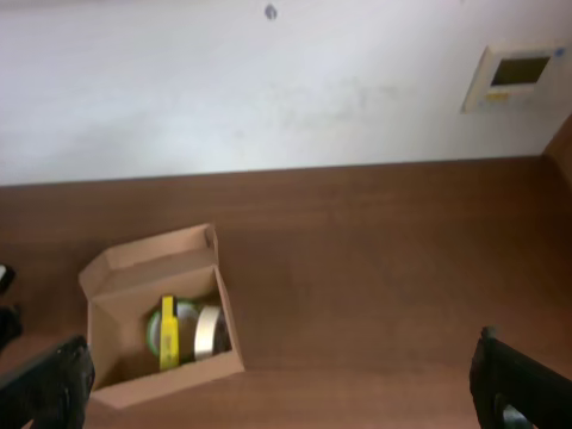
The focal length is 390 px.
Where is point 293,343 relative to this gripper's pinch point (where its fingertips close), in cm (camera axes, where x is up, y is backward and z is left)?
(-16.9, -51.4, -1.3)

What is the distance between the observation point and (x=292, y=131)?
75.0 cm

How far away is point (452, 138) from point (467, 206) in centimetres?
14.2

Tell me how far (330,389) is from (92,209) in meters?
0.573

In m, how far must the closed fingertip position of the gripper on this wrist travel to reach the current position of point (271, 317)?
0.558

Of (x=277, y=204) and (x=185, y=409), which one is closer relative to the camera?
(x=185, y=409)

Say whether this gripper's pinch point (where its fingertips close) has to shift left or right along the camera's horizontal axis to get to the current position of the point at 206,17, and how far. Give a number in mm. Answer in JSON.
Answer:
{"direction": "left", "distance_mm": 115}

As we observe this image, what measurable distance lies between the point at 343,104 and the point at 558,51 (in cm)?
34.9

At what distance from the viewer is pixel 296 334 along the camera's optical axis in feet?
2.029

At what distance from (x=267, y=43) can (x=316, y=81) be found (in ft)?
0.355

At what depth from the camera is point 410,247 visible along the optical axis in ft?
2.318

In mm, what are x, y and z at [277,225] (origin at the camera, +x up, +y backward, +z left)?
(-22, -744, 17)

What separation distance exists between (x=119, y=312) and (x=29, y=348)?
168 mm

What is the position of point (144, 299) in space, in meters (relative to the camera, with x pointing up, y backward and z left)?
(-0.133, -0.602, 0.221)

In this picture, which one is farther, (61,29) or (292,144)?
(292,144)

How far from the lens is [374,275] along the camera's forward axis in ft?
2.212

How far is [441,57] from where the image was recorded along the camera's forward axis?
629 millimetres

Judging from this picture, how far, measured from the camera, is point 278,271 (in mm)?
687

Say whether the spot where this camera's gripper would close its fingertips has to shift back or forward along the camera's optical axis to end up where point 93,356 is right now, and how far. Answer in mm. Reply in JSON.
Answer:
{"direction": "forward", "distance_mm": 429}

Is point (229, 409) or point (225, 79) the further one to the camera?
point (225, 79)

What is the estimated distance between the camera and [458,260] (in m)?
0.686

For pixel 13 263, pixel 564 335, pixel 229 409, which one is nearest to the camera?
pixel 229 409

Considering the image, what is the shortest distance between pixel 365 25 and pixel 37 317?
0.714 m

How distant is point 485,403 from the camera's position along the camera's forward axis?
89 millimetres

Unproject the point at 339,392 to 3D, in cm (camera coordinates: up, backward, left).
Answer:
(-26.0, -56.4, -7.7)

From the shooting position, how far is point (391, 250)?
27.66 inches

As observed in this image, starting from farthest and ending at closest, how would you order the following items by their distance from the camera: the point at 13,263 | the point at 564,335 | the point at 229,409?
the point at 13,263
the point at 564,335
the point at 229,409
